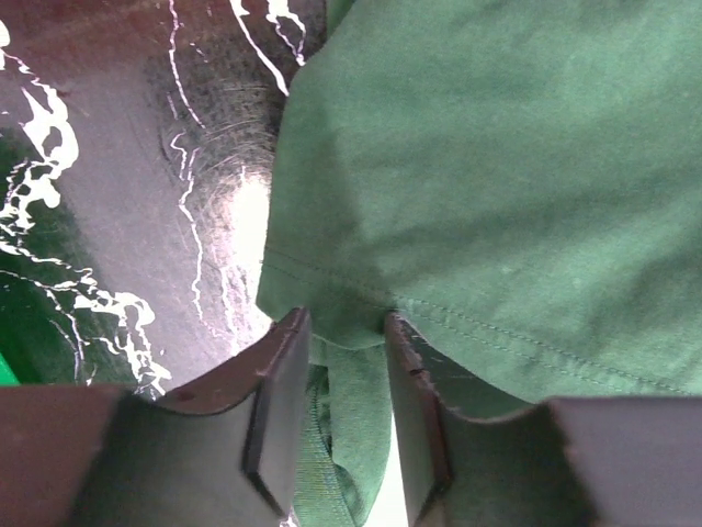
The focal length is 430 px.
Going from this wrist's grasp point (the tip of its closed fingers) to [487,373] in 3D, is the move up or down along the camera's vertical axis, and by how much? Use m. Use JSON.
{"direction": "down", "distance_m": 0.019}

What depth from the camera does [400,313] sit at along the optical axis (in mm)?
152

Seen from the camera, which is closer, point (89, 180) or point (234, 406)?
point (234, 406)

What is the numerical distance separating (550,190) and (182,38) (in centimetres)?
13.5

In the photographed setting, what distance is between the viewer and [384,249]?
14.9cm

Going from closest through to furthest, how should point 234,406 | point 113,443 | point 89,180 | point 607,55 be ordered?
point 113,443, point 234,406, point 607,55, point 89,180

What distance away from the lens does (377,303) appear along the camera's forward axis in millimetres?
151

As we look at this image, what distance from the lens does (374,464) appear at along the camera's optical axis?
0.172 meters

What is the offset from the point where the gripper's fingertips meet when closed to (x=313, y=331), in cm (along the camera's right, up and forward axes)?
(-1.2, -0.4, 0.7)

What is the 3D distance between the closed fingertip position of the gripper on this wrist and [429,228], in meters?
0.043

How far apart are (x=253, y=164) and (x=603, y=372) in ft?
0.490

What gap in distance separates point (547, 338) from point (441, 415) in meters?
0.101

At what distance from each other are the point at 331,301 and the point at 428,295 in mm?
34

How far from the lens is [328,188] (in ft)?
0.485

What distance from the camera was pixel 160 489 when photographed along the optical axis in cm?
4.6

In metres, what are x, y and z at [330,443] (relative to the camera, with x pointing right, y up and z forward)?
(-0.009, -0.068, 0.165)

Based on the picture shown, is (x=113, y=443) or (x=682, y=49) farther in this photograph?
(x=682, y=49)

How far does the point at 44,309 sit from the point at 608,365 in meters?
0.221

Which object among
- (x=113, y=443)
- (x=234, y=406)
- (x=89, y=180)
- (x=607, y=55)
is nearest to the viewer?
(x=113, y=443)

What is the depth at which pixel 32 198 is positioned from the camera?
0.518ft

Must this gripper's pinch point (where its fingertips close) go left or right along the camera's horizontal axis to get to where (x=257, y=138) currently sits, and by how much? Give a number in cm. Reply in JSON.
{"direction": "left", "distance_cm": 3.3}

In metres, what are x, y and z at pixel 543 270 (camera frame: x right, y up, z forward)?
(0.067, -0.001, 0.150)

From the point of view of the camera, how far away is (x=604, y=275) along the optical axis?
151 millimetres

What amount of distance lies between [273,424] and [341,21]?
125 mm

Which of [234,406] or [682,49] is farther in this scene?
[682,49]

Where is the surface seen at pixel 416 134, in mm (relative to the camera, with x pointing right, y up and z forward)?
(21, 45, 144)

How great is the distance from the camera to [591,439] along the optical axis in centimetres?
3.3
